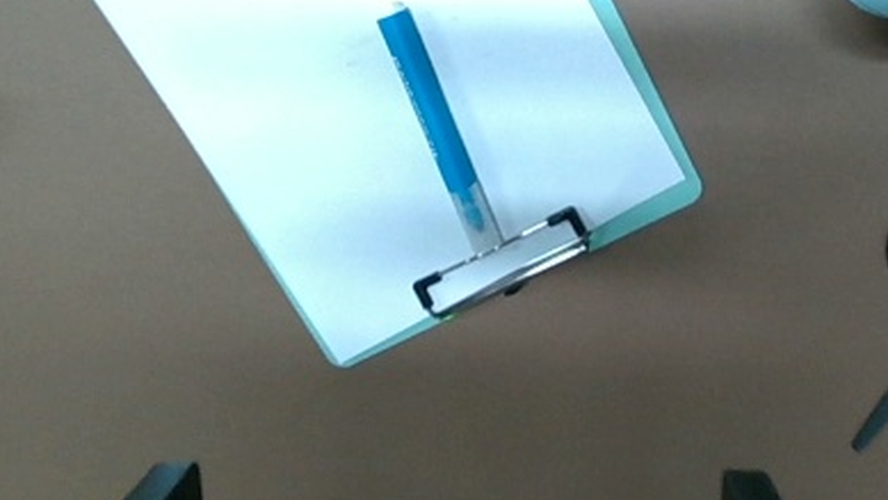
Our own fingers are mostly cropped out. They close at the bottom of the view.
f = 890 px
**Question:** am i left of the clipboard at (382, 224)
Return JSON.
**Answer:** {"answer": false}

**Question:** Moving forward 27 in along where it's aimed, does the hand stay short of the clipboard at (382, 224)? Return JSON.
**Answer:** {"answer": false}

